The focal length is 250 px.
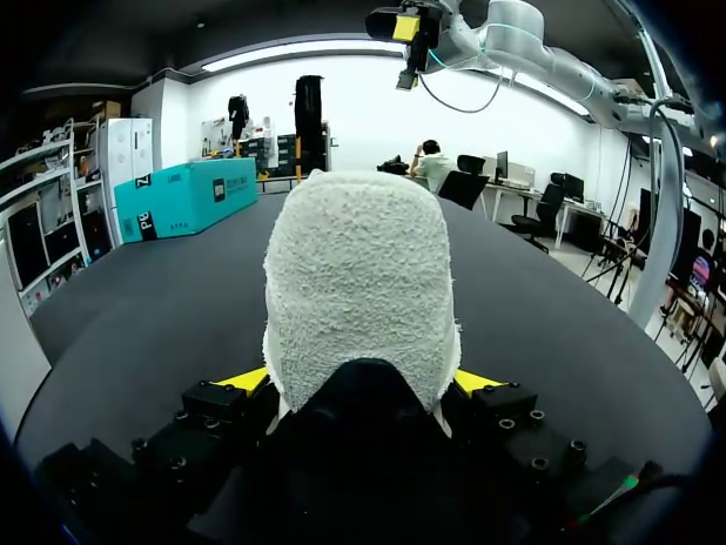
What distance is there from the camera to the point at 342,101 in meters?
2.619

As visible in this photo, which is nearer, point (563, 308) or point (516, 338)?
point (516, 338)

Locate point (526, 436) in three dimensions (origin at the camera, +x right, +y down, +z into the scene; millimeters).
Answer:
(44, 43, 44)

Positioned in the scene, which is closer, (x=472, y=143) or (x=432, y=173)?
(x=432, y=173)

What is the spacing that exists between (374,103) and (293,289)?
3370 millimetres

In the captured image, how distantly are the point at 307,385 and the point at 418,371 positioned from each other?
0.036 meters

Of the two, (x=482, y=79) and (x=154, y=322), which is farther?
(x=482, y=79)

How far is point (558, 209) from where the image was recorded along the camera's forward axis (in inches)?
87.30

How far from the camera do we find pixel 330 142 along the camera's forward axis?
9.066 ft

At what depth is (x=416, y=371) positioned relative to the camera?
0.242ft

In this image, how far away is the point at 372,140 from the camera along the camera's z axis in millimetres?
2846

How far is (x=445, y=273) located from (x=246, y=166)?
2.559ft

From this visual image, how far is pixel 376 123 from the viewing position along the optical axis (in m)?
2.759

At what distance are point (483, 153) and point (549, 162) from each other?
4.573ft

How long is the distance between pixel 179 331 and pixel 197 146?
391.9 centimetres

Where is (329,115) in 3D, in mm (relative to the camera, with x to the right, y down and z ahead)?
(-420, -1998, 2687)

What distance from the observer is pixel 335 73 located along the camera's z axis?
2.454m

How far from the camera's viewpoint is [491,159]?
9.413ft

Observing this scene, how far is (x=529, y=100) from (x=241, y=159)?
169.43 inches

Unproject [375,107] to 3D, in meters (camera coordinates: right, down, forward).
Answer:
(0.162, -2.113, 2.669)

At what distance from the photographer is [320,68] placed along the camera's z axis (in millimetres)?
2418

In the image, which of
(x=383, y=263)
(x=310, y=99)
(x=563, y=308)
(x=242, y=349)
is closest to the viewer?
(x=383, y=263)

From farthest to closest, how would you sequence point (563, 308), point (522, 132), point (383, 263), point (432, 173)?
point (522, 132), point (432, 173), point (563, 308), point (383, 263)
